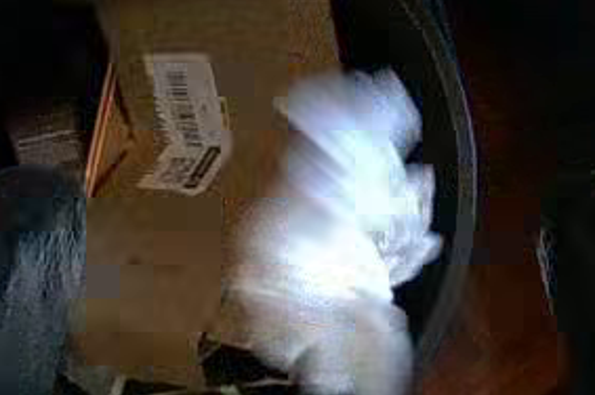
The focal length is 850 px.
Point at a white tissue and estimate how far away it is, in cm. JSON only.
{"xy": [337, 236], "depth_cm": 38.6}
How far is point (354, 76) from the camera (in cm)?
42.6
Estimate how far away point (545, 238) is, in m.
0.102
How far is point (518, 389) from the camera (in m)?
0.660
